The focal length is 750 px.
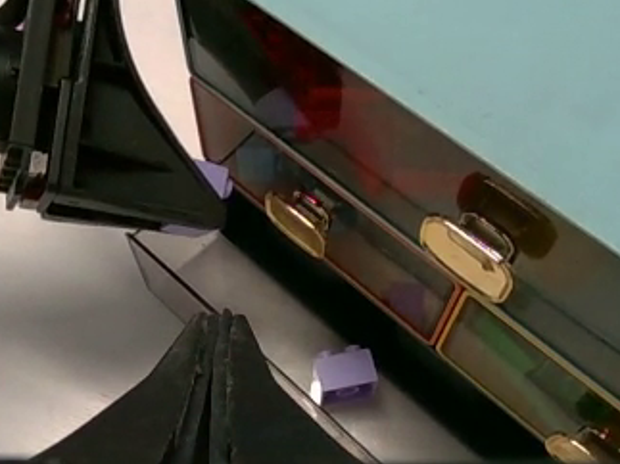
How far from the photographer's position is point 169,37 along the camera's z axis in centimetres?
58.1

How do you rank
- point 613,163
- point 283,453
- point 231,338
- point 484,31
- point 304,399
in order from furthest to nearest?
point 304,399, point 484,31, point 613,163, point 231,338, point 283,453

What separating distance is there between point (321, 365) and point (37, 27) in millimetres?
227

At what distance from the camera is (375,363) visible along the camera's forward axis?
0.458 m

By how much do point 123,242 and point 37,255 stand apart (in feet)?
0.189

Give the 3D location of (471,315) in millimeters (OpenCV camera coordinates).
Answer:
(68, 36, 327)

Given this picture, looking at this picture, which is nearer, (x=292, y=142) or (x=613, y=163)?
(x=613, y=163)

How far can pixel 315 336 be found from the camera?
464 millimetres

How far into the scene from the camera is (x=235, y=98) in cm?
34.4

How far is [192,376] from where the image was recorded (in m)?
0.107

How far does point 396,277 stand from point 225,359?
0.245m

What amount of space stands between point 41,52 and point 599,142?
0.214m

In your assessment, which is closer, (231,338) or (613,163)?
(231,338)

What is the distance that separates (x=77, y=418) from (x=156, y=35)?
304mm

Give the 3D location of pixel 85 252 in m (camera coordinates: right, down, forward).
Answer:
(-0.149, 0.013, 0.487)

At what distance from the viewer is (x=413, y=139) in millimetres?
273

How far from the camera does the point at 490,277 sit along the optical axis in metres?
0.273

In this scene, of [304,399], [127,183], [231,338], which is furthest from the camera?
[304,399]

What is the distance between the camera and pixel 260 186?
39.8 cm

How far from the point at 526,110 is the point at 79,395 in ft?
1.018

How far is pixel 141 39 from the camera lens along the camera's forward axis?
0.579 m

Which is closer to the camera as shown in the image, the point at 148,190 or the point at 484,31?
the point at 484,31

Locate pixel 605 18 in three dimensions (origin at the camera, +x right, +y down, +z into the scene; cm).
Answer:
(10.6, -7.7, 28.1)
